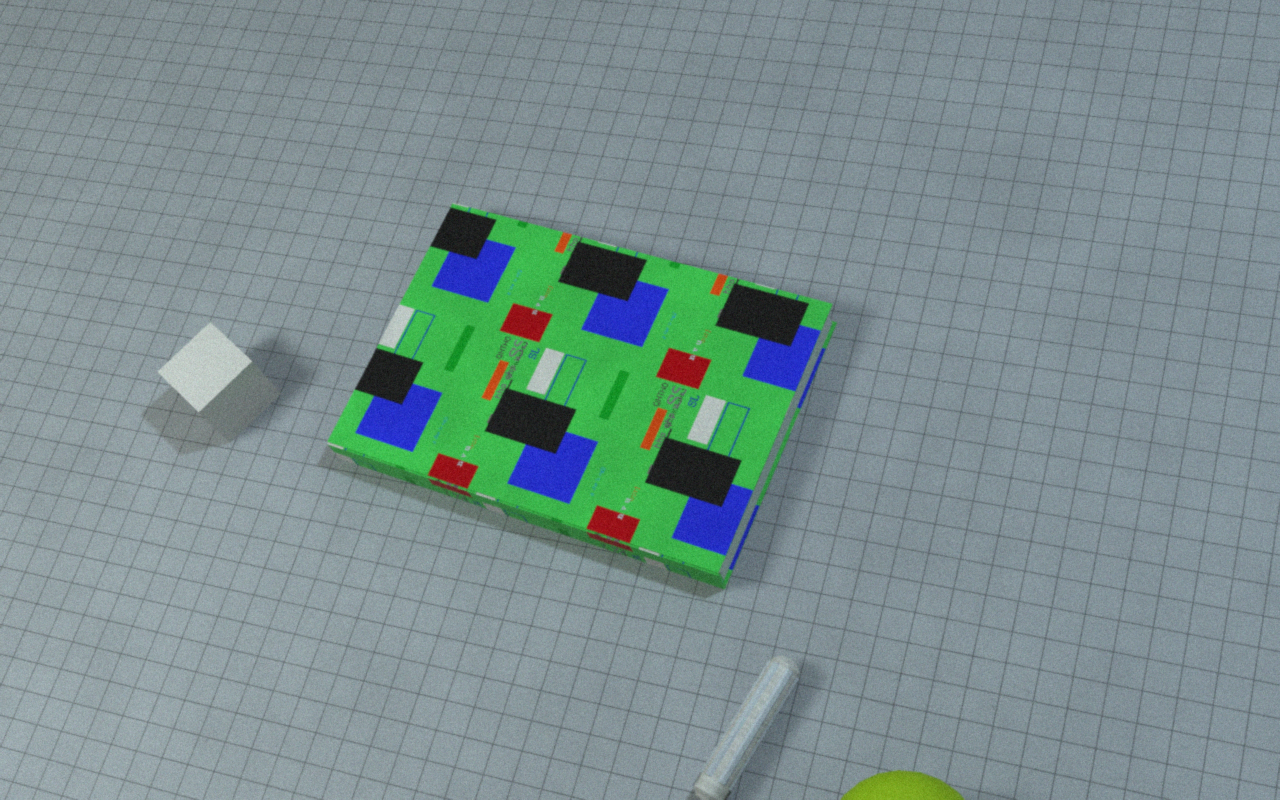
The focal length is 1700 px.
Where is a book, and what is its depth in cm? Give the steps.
Location: (588, 390)
Edge pixels: (533, 524), (627, 249)
Apparent size = sqrt((627 - 533)^2 + (524 - 249)^2) = 291 px
Actual size: about 15.5 cm
Distance = focal length * actual size / apparent size = 1700 * 15.5 / 291 = 90.5 cm
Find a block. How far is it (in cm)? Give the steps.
Location: (220, 382)
Edge pixels: (184, 346), (255, 417)
Apparent size = sqrt((255 - 184)^2 + (417 - 346)^2) = 100 px
Actual size: about 5.2 cm
Distance = focal length * actual size / apparent size = 1700 * 5.2 / 100 = 88.4 cm
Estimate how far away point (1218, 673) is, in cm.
74.3
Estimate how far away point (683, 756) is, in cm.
77.9
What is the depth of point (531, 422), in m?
0.852
